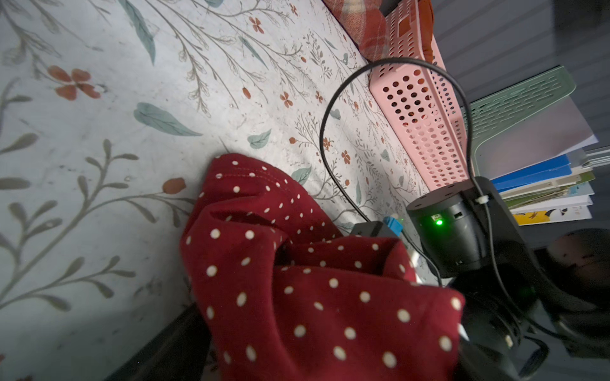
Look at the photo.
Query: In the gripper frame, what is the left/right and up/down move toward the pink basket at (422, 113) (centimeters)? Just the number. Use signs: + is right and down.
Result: (19, -4)
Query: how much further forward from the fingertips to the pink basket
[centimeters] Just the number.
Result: 29
